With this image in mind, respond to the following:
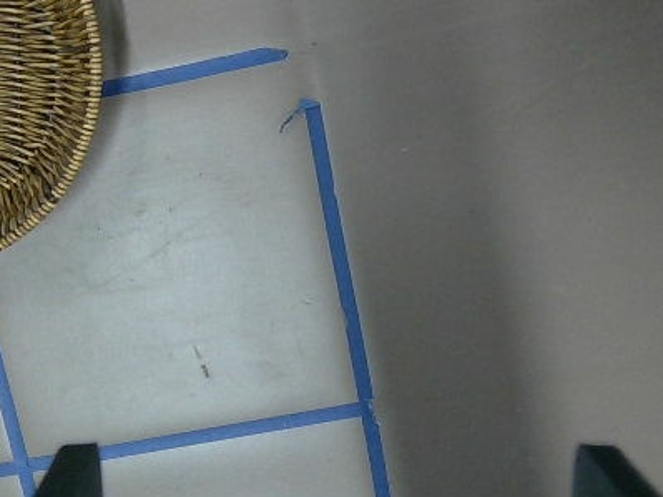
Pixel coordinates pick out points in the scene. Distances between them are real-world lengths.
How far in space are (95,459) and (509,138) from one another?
15.41 inches

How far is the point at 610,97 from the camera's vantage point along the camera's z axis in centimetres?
48.5

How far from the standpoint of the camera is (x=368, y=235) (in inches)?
19.51

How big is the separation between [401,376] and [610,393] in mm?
136

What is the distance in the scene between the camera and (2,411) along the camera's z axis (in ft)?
1.668

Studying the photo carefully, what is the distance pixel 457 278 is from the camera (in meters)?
0.504

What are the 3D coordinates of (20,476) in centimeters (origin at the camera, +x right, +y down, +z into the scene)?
(-21.3, 15.7, 51.9)

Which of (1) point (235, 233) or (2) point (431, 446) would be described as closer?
(1) point (235, 233)

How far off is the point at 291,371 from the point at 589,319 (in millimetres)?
194

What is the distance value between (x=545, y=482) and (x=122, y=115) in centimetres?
36.9

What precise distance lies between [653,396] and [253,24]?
1.157ft

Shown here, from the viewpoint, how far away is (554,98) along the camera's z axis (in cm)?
48.3

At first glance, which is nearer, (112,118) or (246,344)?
(112,118)

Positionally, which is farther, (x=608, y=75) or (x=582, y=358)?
(x=582, y=358)

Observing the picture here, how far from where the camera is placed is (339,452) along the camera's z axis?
52.6 centimetres

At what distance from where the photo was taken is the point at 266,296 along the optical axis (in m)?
0.501

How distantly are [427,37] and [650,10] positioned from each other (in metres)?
0.134

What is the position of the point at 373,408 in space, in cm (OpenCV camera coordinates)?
(2.7, 10.6, 52.0)

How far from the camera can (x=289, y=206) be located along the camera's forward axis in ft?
1.605

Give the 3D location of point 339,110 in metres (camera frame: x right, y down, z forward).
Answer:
(0.005, -0.086, 0.478)

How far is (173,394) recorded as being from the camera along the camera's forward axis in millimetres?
512
